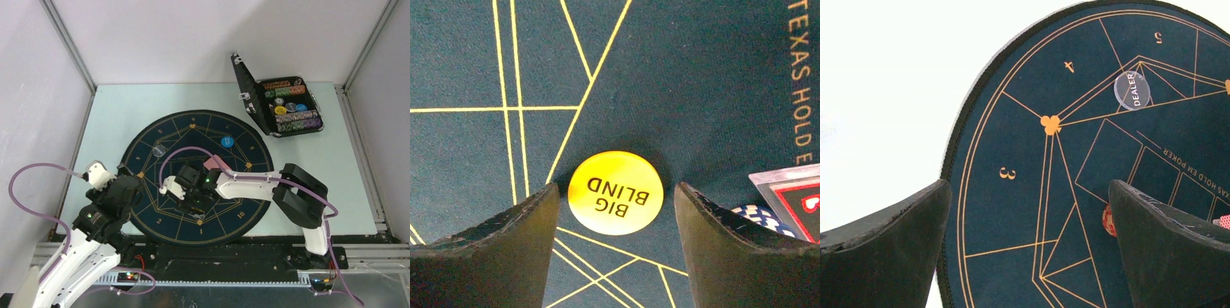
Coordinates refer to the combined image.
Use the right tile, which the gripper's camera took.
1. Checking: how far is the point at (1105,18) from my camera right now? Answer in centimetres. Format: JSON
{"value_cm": 35.0}
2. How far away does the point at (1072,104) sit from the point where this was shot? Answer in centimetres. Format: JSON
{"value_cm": 31.5}
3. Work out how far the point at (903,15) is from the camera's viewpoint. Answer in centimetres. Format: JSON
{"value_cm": 28.0}
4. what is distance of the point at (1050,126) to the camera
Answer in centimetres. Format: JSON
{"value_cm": 30.3}
